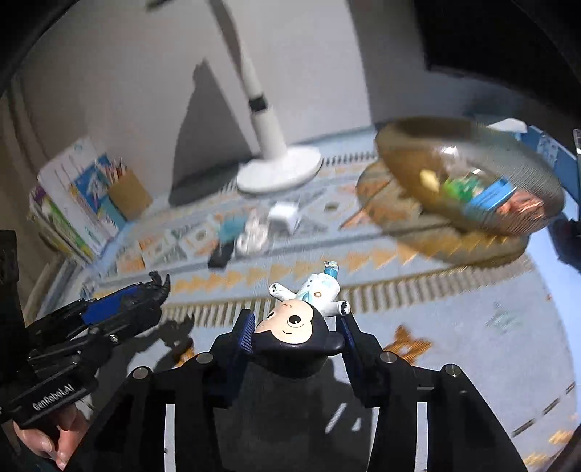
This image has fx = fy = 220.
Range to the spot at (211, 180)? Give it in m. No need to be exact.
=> Its depth is about 0.46 meters.
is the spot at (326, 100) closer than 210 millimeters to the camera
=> nope
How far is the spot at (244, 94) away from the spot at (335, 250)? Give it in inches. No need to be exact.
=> Roughly 14 inches.
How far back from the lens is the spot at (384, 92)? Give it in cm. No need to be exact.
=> That's 33 centimeters.
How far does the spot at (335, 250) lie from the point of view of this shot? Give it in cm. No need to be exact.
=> Close to 23 centimeters.
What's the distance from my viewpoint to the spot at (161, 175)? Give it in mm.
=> The depth is 484 millimeters.
